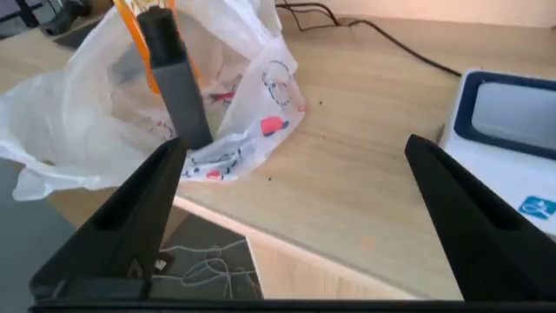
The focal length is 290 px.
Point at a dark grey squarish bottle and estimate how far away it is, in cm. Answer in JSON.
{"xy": [170, 65], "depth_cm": 24.4}
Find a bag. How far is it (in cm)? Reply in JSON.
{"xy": [85, 122], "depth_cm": 32.7}
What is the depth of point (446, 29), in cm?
45.7
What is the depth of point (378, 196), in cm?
25.0
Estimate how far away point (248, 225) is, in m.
0.244
